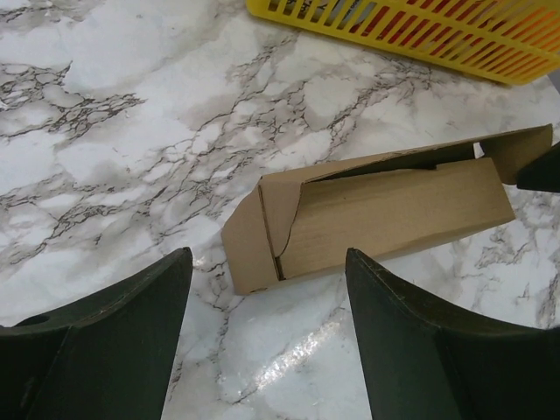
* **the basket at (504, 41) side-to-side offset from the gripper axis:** right by 0.24 meters
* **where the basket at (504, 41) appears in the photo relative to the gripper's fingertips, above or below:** above
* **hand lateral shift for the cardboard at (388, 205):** right by 0.07 meters
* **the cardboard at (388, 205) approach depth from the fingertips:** 0.05 meters
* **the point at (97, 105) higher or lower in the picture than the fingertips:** higher
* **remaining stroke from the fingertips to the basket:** 0.29 meters
